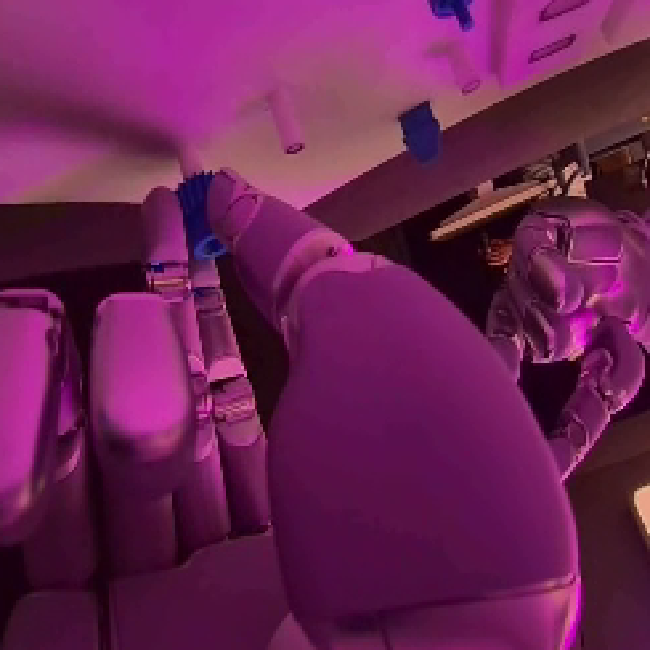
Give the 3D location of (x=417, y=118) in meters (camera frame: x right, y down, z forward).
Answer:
(0.051, -0.088, 0.176)

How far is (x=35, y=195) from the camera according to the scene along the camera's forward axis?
3.93 inches

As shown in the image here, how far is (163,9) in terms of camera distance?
0.215 feet

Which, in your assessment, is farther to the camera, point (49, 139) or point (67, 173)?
point (67, 173)

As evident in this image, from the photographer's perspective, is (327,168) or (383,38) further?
(327,168)

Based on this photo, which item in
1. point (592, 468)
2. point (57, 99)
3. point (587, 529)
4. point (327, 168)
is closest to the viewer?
point (57, 99)

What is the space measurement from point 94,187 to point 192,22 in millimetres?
75

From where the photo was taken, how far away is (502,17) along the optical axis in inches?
4.30

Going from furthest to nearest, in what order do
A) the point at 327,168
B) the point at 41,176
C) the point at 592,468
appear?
the point at 592,468 > the point at 327,168 > the point at 41,176

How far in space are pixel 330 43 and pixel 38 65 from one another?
8.8cm

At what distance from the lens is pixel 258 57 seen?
98 millimetres

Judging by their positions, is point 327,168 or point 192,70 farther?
point 327,168

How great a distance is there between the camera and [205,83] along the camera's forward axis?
9.9 cm

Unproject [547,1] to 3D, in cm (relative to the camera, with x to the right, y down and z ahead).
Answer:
(8.3, -9.3, 9.7)

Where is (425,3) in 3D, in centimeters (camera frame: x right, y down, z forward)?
(3.6, -8.5, 10.0)

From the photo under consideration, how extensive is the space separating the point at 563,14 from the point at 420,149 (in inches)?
3.54

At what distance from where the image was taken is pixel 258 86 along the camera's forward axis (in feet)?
0.371

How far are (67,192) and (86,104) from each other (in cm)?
4.6

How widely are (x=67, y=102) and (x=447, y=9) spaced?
0.105 m

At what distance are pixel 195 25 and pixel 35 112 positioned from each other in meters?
0.048

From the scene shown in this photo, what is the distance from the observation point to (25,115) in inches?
2.67

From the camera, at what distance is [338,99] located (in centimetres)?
14.4

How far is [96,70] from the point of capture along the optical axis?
71mm
